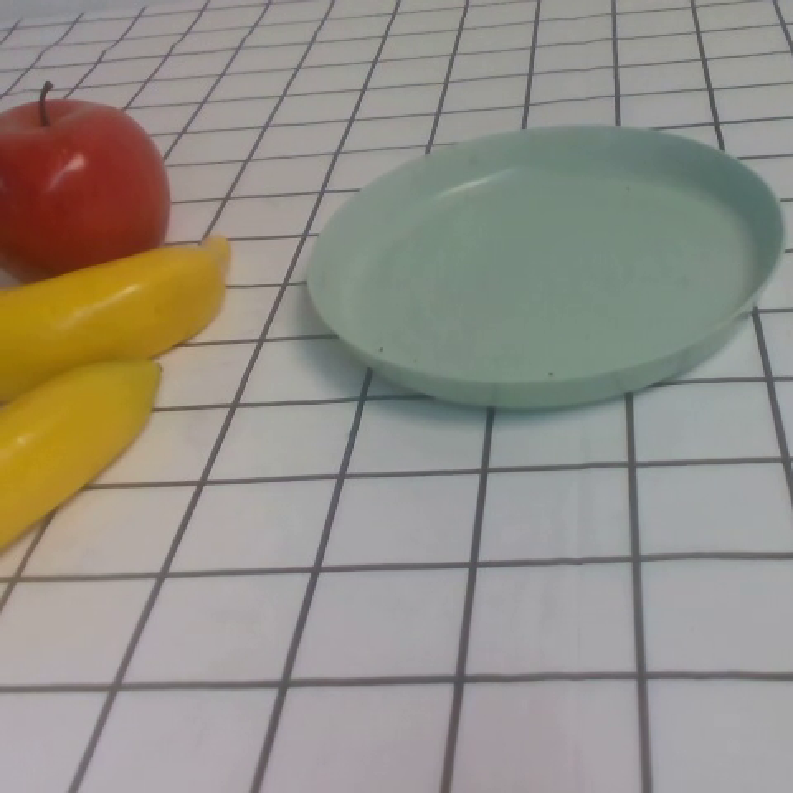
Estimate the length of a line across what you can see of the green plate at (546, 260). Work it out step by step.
Physical span ≈ 18.7 cm
Opposite edges: (308, 267), (774, 267)
Apparent span = 774 − 308 = 466 px
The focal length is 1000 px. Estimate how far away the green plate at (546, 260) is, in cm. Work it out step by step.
Depth = focal length × physical span / apparent span = 1000 × 18.7 / 466 = 40.1 cm
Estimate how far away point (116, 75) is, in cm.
68.6
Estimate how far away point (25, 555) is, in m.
0.329
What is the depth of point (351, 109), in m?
0.599
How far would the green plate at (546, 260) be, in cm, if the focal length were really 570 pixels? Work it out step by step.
Depth = focal length × physical span / apparent span = 570 × 18.7 / 466 = 22.9 cm
